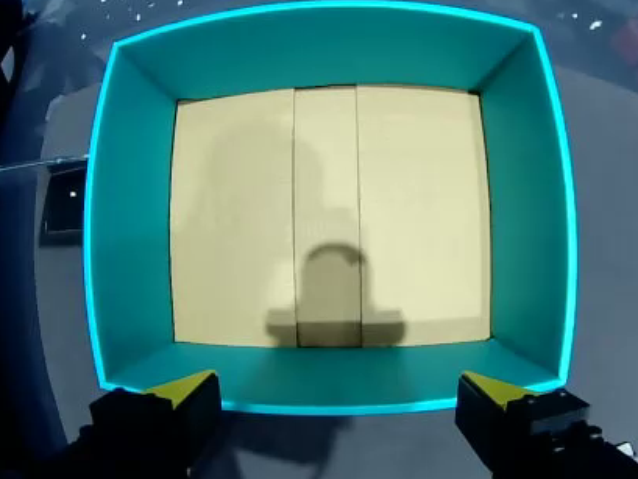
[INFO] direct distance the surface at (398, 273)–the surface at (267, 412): 7.6 inches
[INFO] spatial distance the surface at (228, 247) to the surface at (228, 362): 4.7 inches
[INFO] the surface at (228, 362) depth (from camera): 11.0 inches
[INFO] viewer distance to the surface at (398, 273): 12.9 inches
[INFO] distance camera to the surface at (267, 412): 7.7 inches
